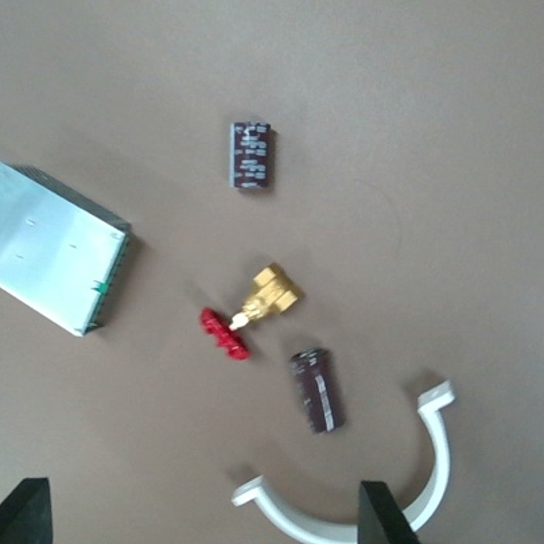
Which direction, left or right, would a camera pan that heads away from the white curved clip? Answer: left
The white curved clip lands on which side, right or left, if the image is flipped top-to-bottom? Answer: right
